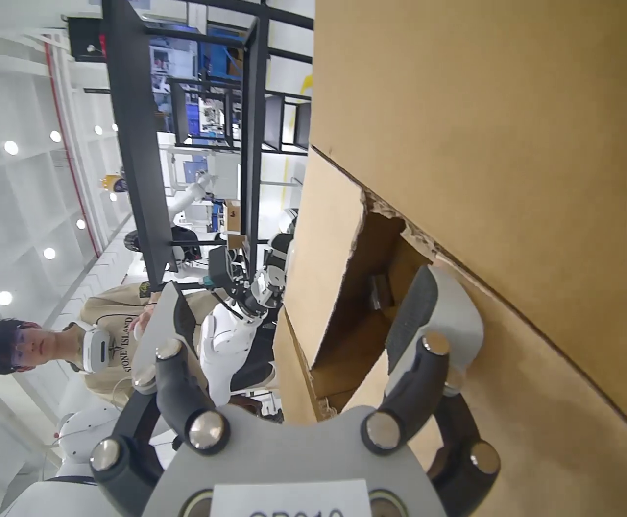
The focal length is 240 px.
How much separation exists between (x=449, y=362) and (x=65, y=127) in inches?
229.76

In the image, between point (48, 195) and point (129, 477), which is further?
point (48, 195)

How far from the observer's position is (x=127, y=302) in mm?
849

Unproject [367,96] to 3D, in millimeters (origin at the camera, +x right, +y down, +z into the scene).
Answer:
(34, -90, 126)

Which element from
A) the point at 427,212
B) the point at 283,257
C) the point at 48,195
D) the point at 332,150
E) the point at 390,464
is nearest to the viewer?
the point at 390,464

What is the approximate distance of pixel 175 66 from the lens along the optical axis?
9.688 ft

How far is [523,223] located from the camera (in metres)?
0.068

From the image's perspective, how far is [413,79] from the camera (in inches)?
3.75

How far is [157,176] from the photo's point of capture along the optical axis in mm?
803

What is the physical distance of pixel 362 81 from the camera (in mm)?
127

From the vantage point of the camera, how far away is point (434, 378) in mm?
68

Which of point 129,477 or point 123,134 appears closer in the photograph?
point 129,477

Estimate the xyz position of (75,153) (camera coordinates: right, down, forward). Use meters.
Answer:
(-4.009, -1.854, 3.828)

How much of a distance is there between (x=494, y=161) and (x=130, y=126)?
0.779m

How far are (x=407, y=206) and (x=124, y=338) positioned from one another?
39.62 inches

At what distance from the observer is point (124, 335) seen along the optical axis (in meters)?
0.802

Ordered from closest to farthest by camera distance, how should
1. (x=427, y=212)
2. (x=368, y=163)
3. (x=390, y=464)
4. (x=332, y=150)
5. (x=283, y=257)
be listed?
(x=390, y=464) → (x=427, y=212) → (x=368, y=163) → (x=332, y=150) → (x=283, y=257)

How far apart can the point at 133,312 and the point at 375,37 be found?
39.94 inches

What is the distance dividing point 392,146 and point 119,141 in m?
0.725

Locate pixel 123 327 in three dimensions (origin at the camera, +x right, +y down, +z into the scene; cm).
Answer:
(-63.5, 23.8, 80.7)

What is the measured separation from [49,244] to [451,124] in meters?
5.487

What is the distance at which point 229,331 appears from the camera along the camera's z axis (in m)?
0.469
